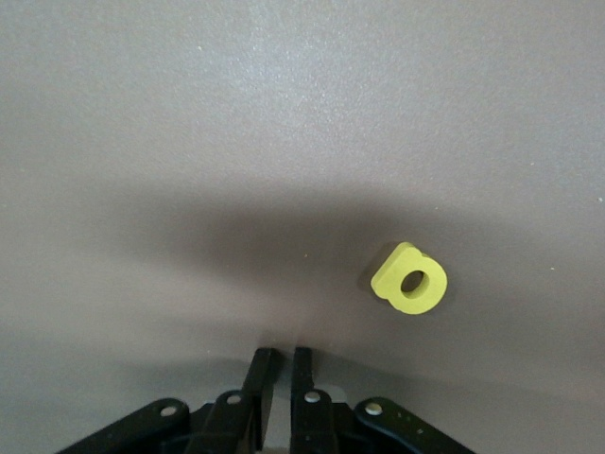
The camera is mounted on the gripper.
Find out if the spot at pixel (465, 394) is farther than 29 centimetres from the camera No.
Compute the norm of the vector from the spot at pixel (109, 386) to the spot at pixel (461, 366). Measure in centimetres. It's about 15.4 centimetres.
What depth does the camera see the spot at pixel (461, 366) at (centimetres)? Somewhere near 15.8 centimetres.
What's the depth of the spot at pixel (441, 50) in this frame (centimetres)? It's 13.2 centimetres away.
